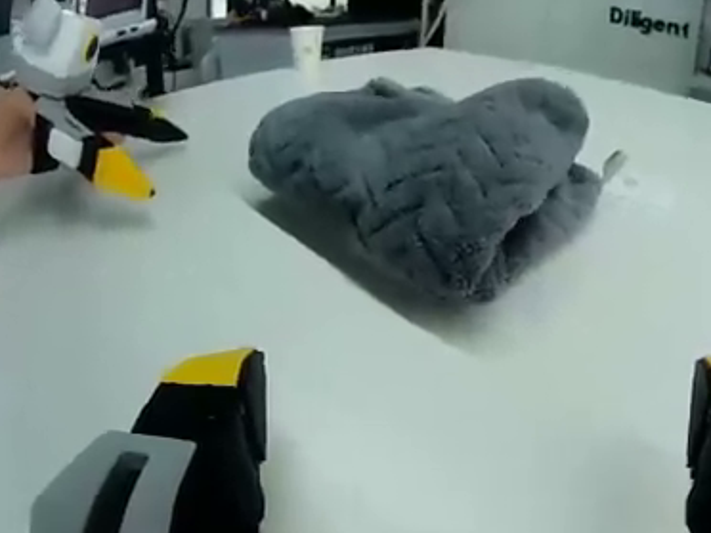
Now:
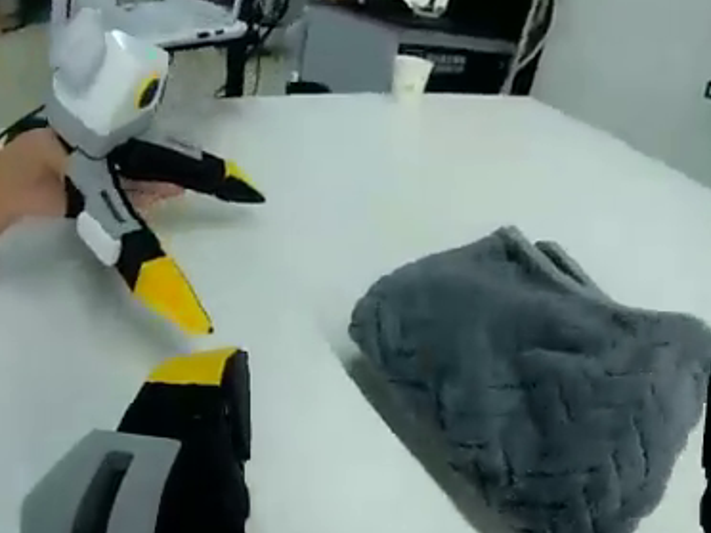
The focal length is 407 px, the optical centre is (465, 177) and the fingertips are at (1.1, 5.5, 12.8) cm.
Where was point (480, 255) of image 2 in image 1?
[350, 94]
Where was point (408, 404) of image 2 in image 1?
[299, 198]
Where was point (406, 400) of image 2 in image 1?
[297, 196]
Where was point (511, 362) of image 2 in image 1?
[374, 133]
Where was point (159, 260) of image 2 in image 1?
[110, 150]
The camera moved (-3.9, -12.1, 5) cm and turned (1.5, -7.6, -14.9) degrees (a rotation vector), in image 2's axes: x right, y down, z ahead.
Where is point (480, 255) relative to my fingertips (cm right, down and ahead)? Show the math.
In image 1: (350, 94)
Lens distortion: small
Without the rotation = (350, 94) rotated by (-1.5, 7.6, 14.9) degrees = (429, 88)
Shift in y = 88 - 255 = -167 px
Pixels from centre = 88 - 177 = -89 px
Depth = (focal length * move down - pixels from centre * move ahead) / shift = (407 * (-12.1) - (-89) * 5) / (-167) = (-4924.7 - (-445)) / (-167) = -4479.7 / (-167) = 26.8 cm
Right of the camera = (x - centre x) * depth / focal length = (480 - 465) * 26.8 / 407 = 1.0 cm
Down from the camera = (y - centre y) * depth / focal length = (255 - 177) * 26.8 / 407 = 5.1 cm
Offset = (right, down, depth) - fingertips = (1.0, 5.1, 26.8) - (1.1, 5.5, 12.8) = (-0.1, -0.4, 14.0) cm
Between the fingers? no
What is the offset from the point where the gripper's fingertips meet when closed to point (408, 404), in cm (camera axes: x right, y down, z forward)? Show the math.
In image 1: (299, 198)
Lens distortion: too large to triangulate
Depth by eye ~ 17.9 cm
Right of the camera ~ -2.9 cm
Down from the camera ~ 11.4 cm
Offset = (right, down, depth) - fingertips = (-2.9, 11.4, 17.9) - (1.1, 5.5, 12.8) = (-4.0, 5.9, 5.1) cm
Between the fingers? no
